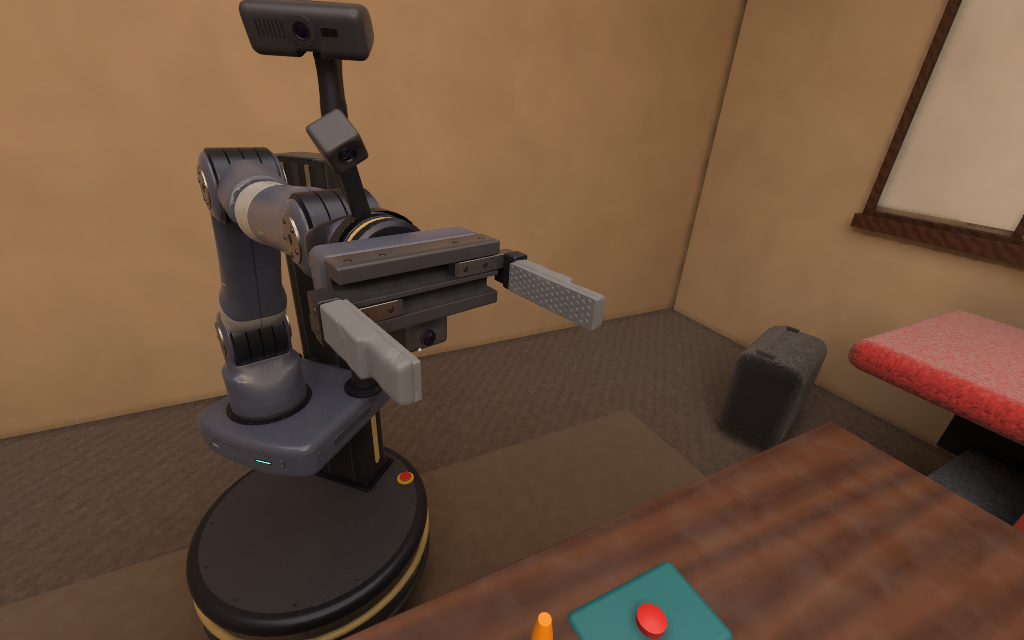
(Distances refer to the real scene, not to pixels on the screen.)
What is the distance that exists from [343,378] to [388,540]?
0.435m

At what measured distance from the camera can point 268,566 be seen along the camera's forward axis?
1022 millimetres

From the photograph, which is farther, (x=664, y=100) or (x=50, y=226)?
(x=664, y=100)

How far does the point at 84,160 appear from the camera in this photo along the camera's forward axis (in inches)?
57.56

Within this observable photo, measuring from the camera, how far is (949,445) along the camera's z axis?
137.7 centimetres

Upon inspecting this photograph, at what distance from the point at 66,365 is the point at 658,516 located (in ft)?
7.266

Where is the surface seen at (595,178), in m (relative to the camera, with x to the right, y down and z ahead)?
(0.467, -0.791, 2.426)

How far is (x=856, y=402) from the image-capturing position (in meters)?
2.191

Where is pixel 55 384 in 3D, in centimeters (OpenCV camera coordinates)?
(-177.1, 25.0, 168.3)

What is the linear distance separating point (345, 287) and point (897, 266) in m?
2.516

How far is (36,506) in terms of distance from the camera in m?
1.422

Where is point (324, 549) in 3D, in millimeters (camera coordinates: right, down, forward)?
(-462, 565, 1068)

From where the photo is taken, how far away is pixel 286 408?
0.894 metres

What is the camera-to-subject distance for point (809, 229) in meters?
2.261

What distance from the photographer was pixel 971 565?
1.646 feet

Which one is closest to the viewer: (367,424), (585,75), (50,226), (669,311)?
(367,424)

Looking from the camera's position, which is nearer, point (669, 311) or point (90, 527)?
point (90, 527)

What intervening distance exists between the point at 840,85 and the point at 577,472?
216.0 cm

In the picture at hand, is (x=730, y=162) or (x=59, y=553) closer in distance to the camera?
(x=59, y=553)

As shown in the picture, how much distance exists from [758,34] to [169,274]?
3063mm

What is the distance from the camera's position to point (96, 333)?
5.497 ft

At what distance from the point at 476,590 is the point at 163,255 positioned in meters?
1.865

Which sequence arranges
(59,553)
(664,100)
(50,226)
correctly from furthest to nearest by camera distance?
(664,100) > (50,226) > (59,553)
